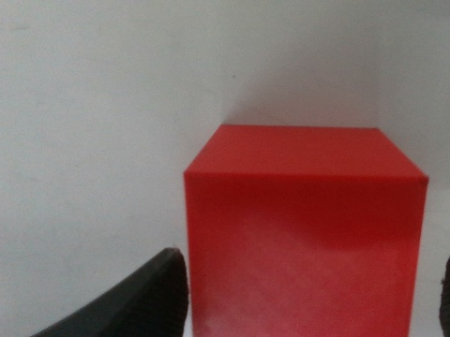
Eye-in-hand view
The red cube at (305, 195) within 2 cm of the fingers' ends?
A: Yes
B: No
Answer:
B
